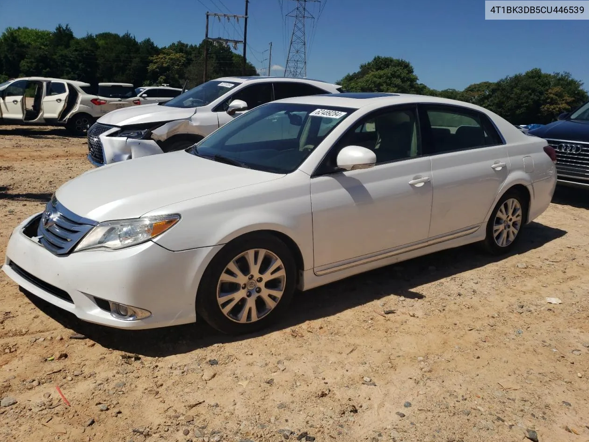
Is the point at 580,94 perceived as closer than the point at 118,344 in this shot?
No

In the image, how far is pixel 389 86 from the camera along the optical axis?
125 ft

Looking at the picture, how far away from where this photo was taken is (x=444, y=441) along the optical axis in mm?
2828

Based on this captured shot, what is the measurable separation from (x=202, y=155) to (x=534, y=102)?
3419 cm

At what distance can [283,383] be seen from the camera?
10.8 feet

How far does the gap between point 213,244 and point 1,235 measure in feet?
10.7

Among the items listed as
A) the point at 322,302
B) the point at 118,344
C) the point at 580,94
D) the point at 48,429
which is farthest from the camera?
the point at 580,94

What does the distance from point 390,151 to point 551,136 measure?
17.5 feet

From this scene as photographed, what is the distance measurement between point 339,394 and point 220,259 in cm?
111

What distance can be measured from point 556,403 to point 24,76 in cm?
6337

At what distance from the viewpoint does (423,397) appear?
3209 millimetres

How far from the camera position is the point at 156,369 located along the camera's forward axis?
3352 mm

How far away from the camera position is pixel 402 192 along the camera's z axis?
14.4 ft

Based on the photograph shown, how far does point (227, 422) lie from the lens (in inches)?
114

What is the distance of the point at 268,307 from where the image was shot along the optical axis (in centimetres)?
381

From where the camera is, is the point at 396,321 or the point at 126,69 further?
the point at 126,69

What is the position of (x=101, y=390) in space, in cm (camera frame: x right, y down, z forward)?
(-111, 97, 311)

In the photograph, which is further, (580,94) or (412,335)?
(580,94)

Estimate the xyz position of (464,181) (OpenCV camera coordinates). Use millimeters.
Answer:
(1529, -351, 4853)

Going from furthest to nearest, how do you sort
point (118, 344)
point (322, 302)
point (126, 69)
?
point (126, 69) → point (322, 302) → point (118, 344)

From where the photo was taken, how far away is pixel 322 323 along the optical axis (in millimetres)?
4047

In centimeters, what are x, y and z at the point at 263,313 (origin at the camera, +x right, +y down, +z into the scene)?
(-22, 65, 380)

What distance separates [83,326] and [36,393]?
79 centimetres
